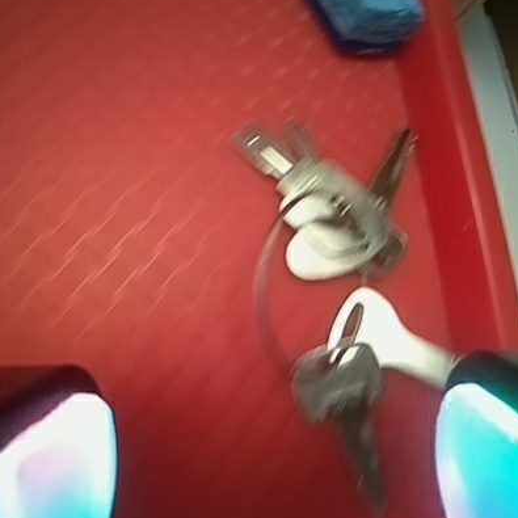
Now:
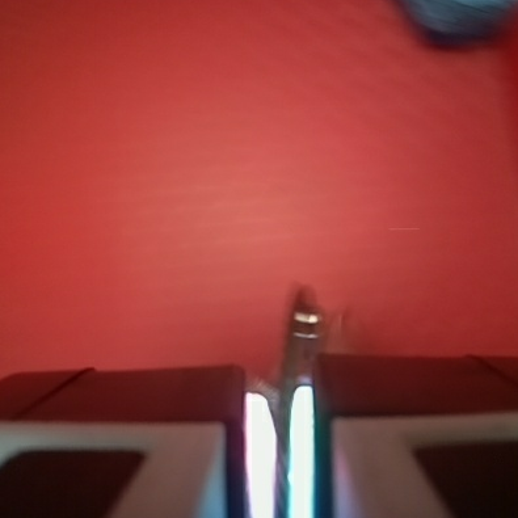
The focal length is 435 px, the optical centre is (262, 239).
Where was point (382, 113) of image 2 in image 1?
[301, 109]
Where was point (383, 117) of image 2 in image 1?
[303, 113]
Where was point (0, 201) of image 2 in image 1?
out of view
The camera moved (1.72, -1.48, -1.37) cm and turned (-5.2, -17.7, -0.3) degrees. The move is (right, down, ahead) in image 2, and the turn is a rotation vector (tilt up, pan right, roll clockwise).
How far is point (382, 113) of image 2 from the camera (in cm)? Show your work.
Match in image 1: (301, 109)
Lens distortion: small
Without the rotation = (301, 109) rotated by (5.2, 17.7, 0.3) degrees = (450, 52)
Parallax in x = 450 − 382 = 68 px
Pixels from centre = 450 − 262 = 188 px
Depth = (focal length × move right − pixels from centre × move ahead) / parallax = (435 × 1.72 − 188 × (-1.37)) / 68 = (748.2 − (-257.56)) / 68 = 1005.76 / 68 = 14.8 cm
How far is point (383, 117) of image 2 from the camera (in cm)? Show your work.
Match in image 1: (303, 113)
Lens distortion: small
Without the rotation = (303, 113) rotated by (5.2, 17.7, 0.3) degrees = (452, 56)
Parallax in x = 452 − 383 = 69 px
Pixels from centre = 452 − 262 = 190 px
Depth = (focal length × move right − pixels from centre × move ahead) / parallax = (435 × 1.72 − 190 × (-1.37)) / 69 = (748.2 − (-260.3)) / 69 = 1008.5 / 69 = 14.6 cm
